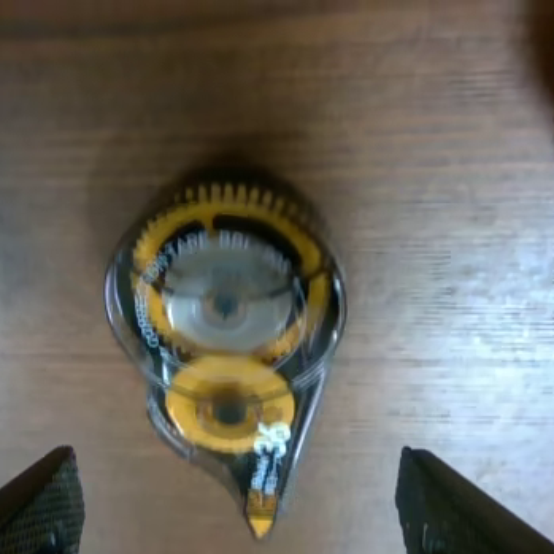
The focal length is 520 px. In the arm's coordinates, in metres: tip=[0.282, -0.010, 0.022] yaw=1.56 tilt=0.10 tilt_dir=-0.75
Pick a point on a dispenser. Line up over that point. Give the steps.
Dispenser: pixel (223, 318)
Where the gripper would land: (249, 402)
Offset right in the image ≈ -0.006 m
Offset up in the image ≈ 0.021 m
Image right, in the arm's axes = (cos(yaw), sin(yaw)) = (cos(1.56), sin(1.56)) = (0.011, 1.000)
Image up, in the arm's axes = (-sin(yaw), cos(yaw)) = (-1.000, 0.011)
Move = offset right * image right + offset up * image up = -0.006 * (0.011, 1.000) + 0.021 * (-1.000, 0.011) = (-0.021, -0.006) m
New position = tip + move = (0.282, -0.010) + (-0.021, -0.006) = (0.261, -0.016) m
Length of the move = sqrt((-0.021)^2 + (-0.006)^2) = 0.022 m
Lined up before moving (within 0.02 m)? 0.022 >= 0.02, so no
